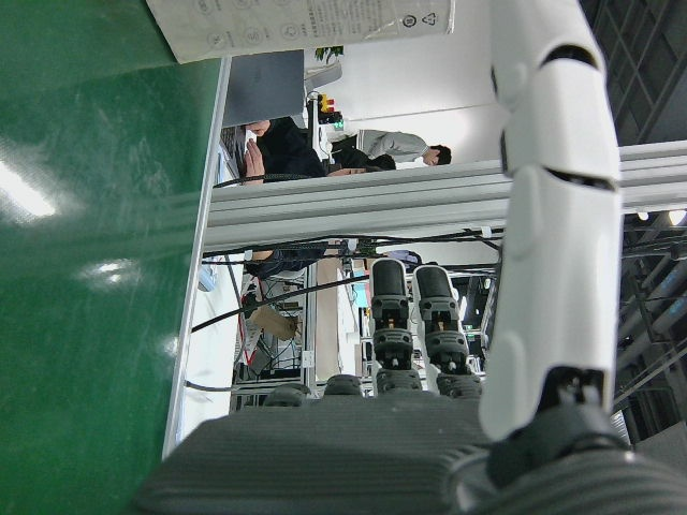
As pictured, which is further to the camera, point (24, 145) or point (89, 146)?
point (89, 146)

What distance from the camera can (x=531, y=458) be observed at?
69mm

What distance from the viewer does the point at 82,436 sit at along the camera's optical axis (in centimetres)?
18.8

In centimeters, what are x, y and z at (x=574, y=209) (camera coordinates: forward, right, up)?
(7.4, 3.4, 0.8)

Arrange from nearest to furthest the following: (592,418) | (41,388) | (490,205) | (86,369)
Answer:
1. (592,418)
2. (41,388)
3. (86,369)
4. (490,205)

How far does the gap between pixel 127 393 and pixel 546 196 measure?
206mm

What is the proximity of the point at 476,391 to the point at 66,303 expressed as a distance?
15.4 centimetres

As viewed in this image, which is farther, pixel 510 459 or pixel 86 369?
pixel 86 369

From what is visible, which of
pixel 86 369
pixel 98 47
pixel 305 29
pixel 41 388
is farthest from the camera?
pixel 305 29

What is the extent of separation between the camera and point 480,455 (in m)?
0.08

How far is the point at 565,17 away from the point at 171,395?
249 millimetres

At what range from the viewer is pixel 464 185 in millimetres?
475

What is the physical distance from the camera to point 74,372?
0.612 feet

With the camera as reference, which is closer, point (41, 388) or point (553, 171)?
point (553, 171)

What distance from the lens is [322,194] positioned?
49.4cm

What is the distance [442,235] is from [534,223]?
43.0 cm

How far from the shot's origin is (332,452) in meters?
0.08

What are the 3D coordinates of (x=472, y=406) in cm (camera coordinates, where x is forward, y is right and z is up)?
(10.0, 2.6, -2.9)

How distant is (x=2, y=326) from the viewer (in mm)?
153

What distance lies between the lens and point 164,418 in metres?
0.26

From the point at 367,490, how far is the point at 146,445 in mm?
195

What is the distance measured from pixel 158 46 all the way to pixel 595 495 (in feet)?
1.00

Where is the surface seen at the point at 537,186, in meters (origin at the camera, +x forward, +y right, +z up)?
(0.078, 0.030, 0.012)
